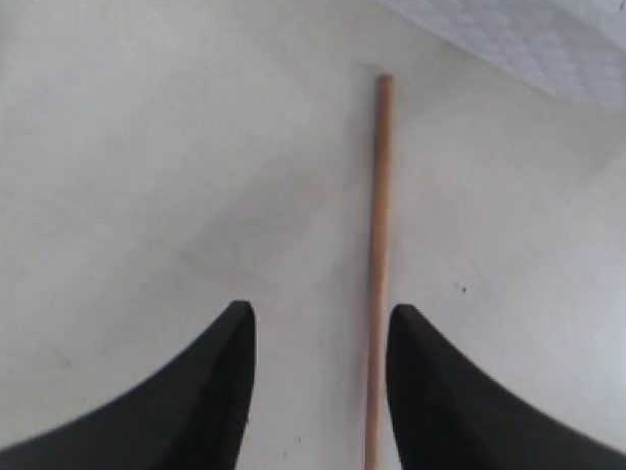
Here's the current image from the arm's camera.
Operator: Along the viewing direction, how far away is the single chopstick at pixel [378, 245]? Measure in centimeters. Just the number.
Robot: 19.5
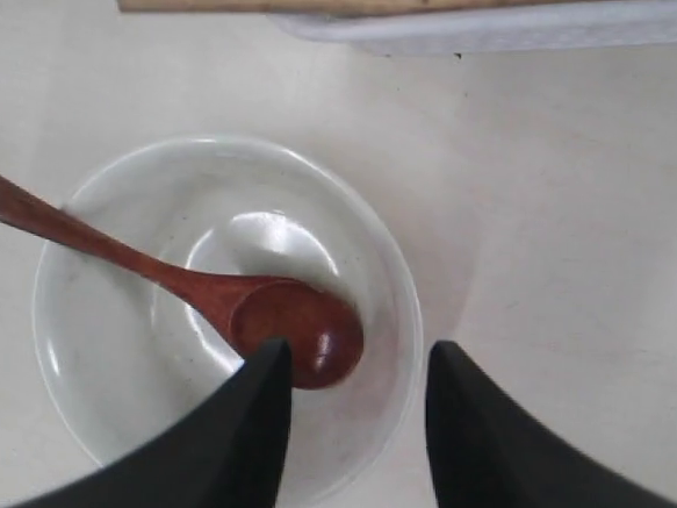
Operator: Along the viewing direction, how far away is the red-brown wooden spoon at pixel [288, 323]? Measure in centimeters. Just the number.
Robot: 20.2
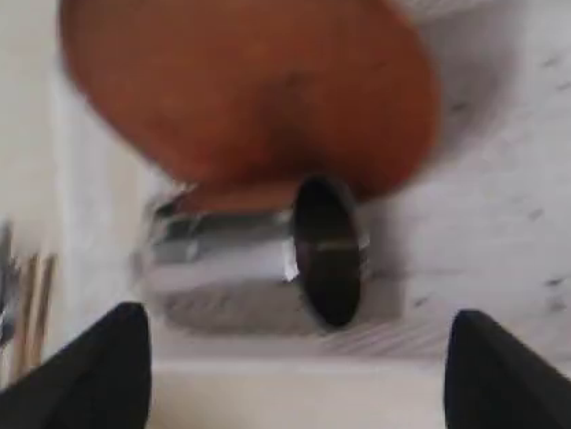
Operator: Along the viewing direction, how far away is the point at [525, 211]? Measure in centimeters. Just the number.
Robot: 26.4
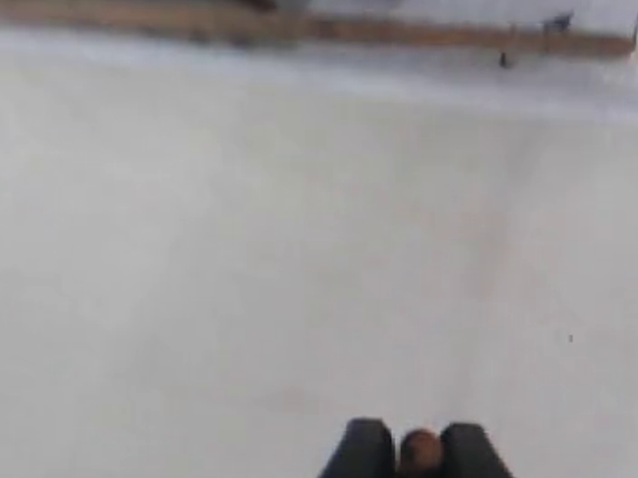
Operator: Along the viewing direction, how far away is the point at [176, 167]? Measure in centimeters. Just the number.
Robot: 26.1
